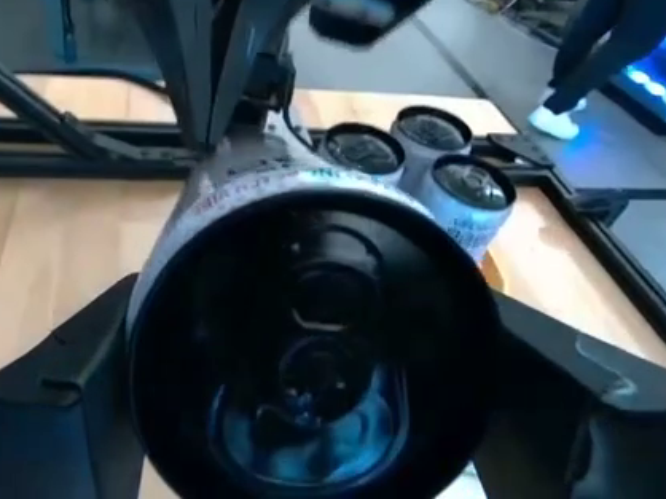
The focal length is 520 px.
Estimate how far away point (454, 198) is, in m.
0.32
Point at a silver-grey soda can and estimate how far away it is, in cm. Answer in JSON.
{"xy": [467, 188], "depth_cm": 32.6}
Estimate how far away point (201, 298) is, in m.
0.08
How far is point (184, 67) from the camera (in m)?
0.19
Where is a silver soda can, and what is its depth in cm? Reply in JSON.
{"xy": [432, 133], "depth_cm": 36.3}
